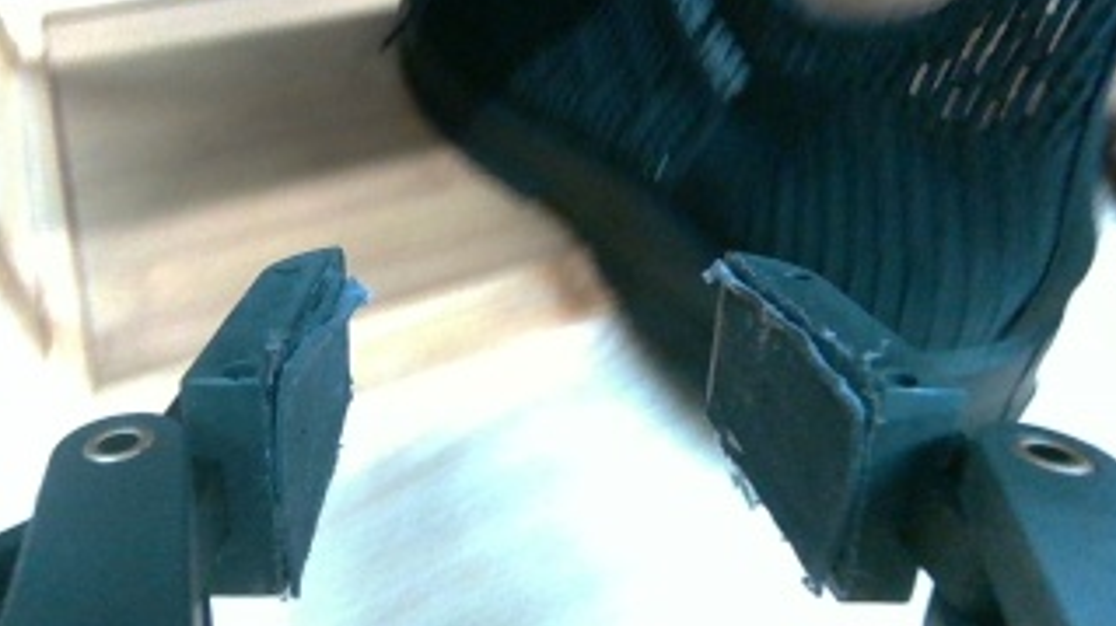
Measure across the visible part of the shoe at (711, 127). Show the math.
Actual size ≈ 18.5 cm
Edge pixels: (428, 113), (1099, 147)
Apparent size = √((1099 − 428)² + (147 − 113)²) = 672 px
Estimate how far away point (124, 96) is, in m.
0.274
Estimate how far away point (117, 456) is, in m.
0.065
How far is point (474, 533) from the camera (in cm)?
18.5
